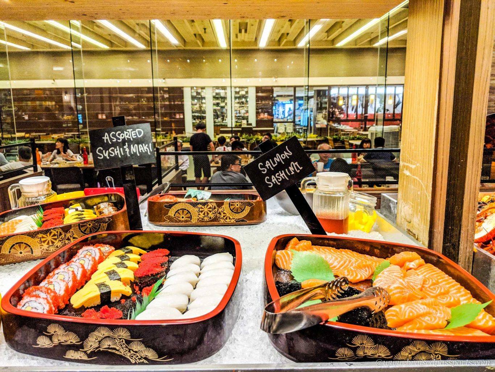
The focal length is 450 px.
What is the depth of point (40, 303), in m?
0.816
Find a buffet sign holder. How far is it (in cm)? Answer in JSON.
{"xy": [124, 158], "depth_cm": 117.0}
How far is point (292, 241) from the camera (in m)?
1.014
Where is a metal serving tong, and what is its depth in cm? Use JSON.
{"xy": [320, 312], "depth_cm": 69.1}
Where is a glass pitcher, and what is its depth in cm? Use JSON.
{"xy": [331, 200], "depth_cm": 121.2}
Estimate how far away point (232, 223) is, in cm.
130.6
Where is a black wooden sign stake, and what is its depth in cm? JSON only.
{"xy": [129, 188], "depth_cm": 120.3}
